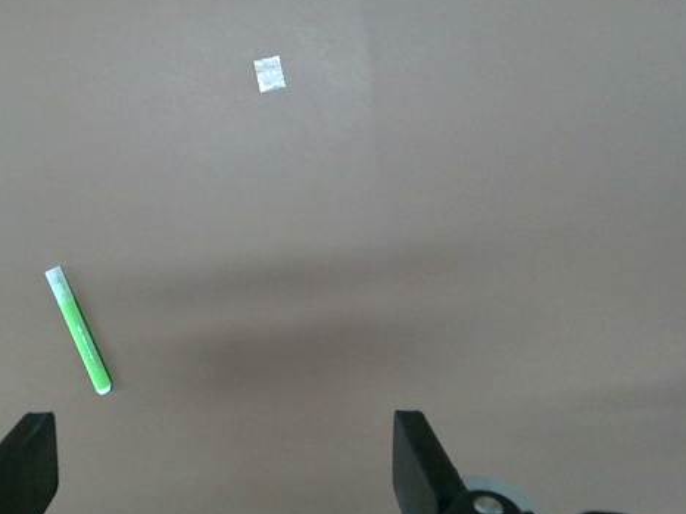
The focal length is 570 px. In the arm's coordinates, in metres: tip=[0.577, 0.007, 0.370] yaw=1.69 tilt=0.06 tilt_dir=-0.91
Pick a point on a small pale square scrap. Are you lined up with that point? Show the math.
Small pale square scrap: pixel (268, 69)
Spot straight below the gripper: (273, 225)
Gap right in the picture ≈ -0.002 m
Gap up in the picture ≈ 0.144 m
Picture right, in the arm's axes = (cos(yaw), sin(yaw)) = (cos(1.69), sin(1.69)) = (-0.119, 0.993)
Picture up, in the arm's axes = (-sin(yaw), cos(yaw)) = (-0.993, -0.119)
Move = gap right × picture right + gap up × picture up = -0.002 × (-0.119, 0.993) + 0.144 × (-0.993, -0.119) = (-0.143, -0.019) m
Goal = tip + move = (0.577, 0.007) + (-0.143, -0.019) = (0.434, -0.012) m
Length of the move = √((-0.143)² + (-0.019)²) = 0.144 m
Lined up (within 0.02 m)? 0.144 ≥ 0.02, so no
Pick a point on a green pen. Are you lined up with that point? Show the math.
Green pen: pixel (59, 286)
Spot straight below the gripper: (273, 225)
Gap right in the picture ≈ -0.207 m
Gap up in the picture ≈ -0.055 m
Picture right, in the arm's axes = (cos(yaw), sin(yaw)) = (cos(1.69), sin(1.69)) = (-0.119, 0.993)
Picture up, in the arm's axes = (-sin(yaw), cos(yaw)) = (-0.993, -0.119)
Move = gap right × picture right + gap up × picture up = -0.207 × (-0.119, 0.993) + (-0.055) × (-0.993, -0.119) = (0.079, -0.199) m
Goal = tip + move = (0.577, 0.007) + (0.079, -0.199) = (0.656, -0.192) m
Length of the move = √(0.079² + (-0.199)²) = 0.214 m
Lined up (within 0.02 m)? 0.214 ≥ 0.02, so no
